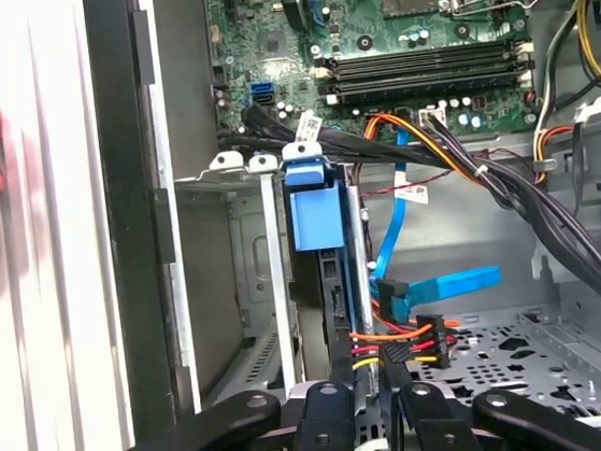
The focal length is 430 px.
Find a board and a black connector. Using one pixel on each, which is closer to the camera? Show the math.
Board: at (257, 47), depth ≈ 32.9 cm
Black connector: at (435, 334), depth ≈ 19.9 cm
Comparison: 19.9 < 32.9
Closer: black connector
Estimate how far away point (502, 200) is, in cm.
27.0
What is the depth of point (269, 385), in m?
0.23
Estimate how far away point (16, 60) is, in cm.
35.6
